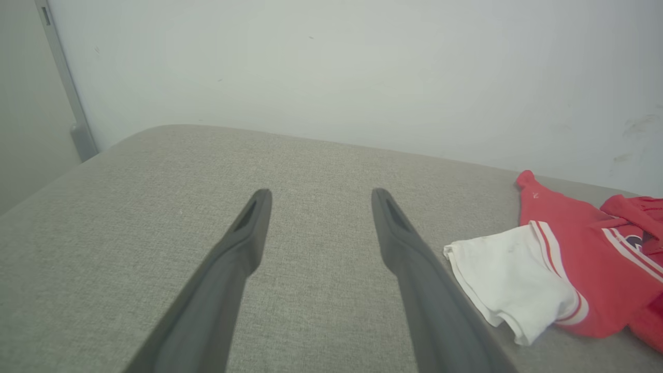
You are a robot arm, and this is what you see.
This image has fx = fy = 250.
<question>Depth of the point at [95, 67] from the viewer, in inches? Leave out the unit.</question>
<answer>23.5</answer>
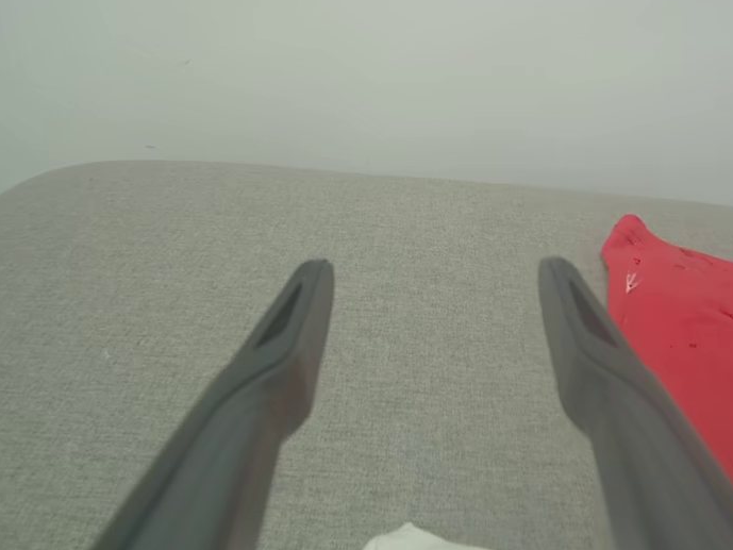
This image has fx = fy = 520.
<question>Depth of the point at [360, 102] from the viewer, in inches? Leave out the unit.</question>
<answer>24.1</answer>
